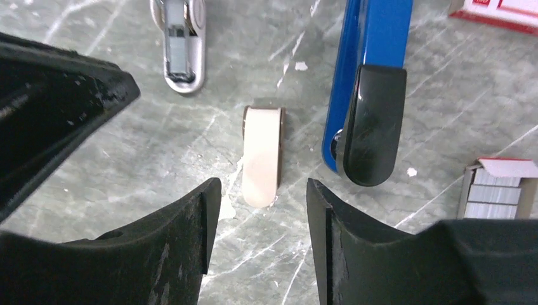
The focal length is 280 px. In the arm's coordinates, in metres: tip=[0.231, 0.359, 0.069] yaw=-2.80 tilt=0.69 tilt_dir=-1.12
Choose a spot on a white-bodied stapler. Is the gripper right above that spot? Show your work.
White-bodied stapler: at (178, 15)
Spot straight below the gripper: (268, 174)
Gap right in the picture ~ -0.059 m
Gap up in the picture ~ 0.100 m
Picture right, in the arm's axes = (cos(yaw), sin(yaw)) = (cos(-2.80), sin(-2.80)) = (-0.942, -0.335)
Picture up, in the arm's axes = (-sin(yaw), cos(yaw)) = (0.335, -0.942)
Move = gap right * picture right + gap up * picture up = -0.059 * (-0.942, -0.335) + 0.100 * (0.335, -0.942) = (0.089, -0.074) m
Target = tip + move = (0.231, 0.359) + (0.089, -0.074) = (0.320, 0.285) m
Length of the move = sqrt(0.089**2 + (-0.074)**2) = 0.116 m
Lined up (within 0.02 m)? 0.116 >= 0.02, so no
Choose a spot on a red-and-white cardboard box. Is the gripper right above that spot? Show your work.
Red-and-white cardboard box: at (511, 14)
Spot straight below the gripper: (268, 174)
Gap right in the picture ~ 0.145 m
Gap up in the picture ~ 0.096 m
Picture right, in the arm's axes = (cos(yaw), sin(yaw)) = (cos(-2.80), sin(-2.80)) = (-0.942, -0.335)
Picture up, in the arm's axes = (-sin(yaw), cos(yaw)) = (0.335, -0.942)
Move = gap right * picture right + gap up * picture up = 0.145 * (-0.942, -0.335) + 0.096 * (0.335, -0.942) = (-0.104, -0.139) m
Target = tip + move = (0.231, 0.359) + (-0.104, -0.139) = (0.127, 0.220) m
Length of the move = sqrt((-0.104)**2 + (-0.139)**2) = 0.174 m
Lined up (within 0.02 m)? 0.174 >= 0.02, so no
